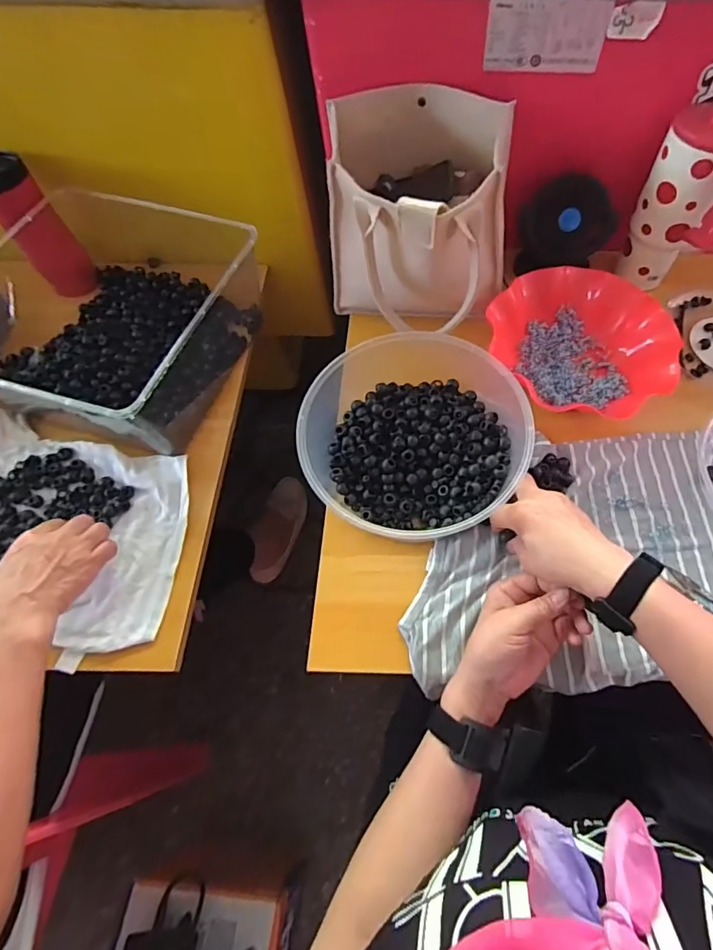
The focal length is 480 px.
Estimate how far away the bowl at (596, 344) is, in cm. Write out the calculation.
Edge pixels: (489, 343), (682, 343)
True size: about 24.4 cm
Size in pixels = 682 - 489 = 193 px
Distance = focal length * true size / size in pixels = 480 * 24.4 / 193 = 60.7 cm
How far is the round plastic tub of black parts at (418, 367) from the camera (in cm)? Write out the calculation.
Edge pixels: (296, 436), (535, 436)
True size: about 25.3 cm
Size in pixels = 535 - 296 = 239 px
Distance = focal length * true size / size in pixels = 480 * 25.3 / 239 = 50.8 cm
